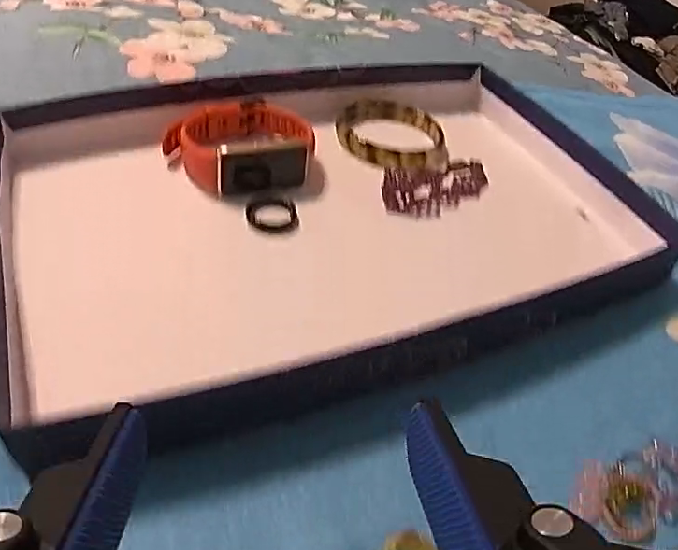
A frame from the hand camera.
- pixel (255, 447) observed depth: 6.8 inches
- camera-to-pixel (450, 432) distance: 4.2 inches
- measured depth of pixel (324, 261): 9.4 inches
